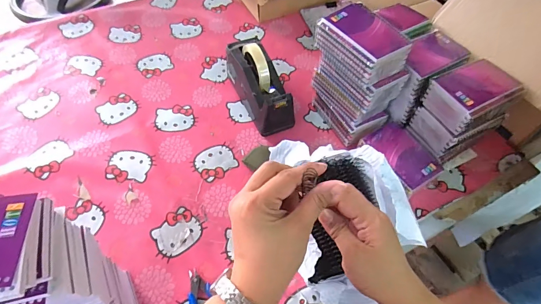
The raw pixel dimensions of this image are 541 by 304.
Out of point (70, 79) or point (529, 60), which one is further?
point (70, 79)

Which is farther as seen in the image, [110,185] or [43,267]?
[110,185]

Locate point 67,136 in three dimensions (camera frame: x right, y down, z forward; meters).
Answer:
(-0.408, -0.031, 0.676)

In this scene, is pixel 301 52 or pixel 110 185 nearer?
pixel 110 185

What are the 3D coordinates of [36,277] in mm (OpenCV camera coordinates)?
(-194, 104, 279)

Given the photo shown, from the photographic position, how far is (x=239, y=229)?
0.914 ft

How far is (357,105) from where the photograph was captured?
60.3cm

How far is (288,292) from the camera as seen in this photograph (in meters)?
0.529

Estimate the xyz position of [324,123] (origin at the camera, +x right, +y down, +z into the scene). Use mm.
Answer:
(116, -60, 723)

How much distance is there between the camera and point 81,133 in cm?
67.9

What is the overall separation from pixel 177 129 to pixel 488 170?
2.074 ft

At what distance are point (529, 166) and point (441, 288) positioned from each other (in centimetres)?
64.3

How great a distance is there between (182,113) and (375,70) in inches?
16.02

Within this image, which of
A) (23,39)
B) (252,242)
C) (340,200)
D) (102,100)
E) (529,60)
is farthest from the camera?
(23,39)

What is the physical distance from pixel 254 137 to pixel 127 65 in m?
0.367

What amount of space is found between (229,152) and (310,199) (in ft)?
1.325

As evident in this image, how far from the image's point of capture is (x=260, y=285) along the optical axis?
10.73 inches

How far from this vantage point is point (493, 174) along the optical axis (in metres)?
0.664

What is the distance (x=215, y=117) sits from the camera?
723 millimetres

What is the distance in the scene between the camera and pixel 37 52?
2.635 feet

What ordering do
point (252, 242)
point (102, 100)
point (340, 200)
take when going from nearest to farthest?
1. point (252, 242)
2. point (340, 200)
3. point (102, 100)

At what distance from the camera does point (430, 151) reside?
0.631m

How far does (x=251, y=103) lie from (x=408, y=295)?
479mm
